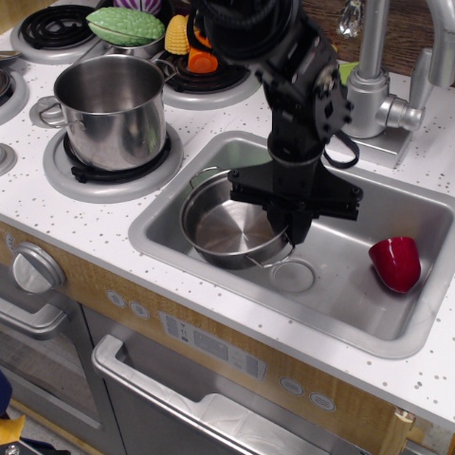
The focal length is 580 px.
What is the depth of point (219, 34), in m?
0.277
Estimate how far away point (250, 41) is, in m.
0.269
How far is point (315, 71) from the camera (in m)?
0.326
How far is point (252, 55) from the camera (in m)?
0.275
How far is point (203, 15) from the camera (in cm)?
26.5
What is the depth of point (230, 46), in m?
0.274
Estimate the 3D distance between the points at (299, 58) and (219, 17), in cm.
7.0
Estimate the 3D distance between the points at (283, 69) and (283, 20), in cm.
5.0
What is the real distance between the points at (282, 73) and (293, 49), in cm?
1.4
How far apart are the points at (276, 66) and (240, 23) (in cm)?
5.8
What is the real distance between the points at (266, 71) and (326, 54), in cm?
4.5
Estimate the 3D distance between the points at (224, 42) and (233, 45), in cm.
0.6
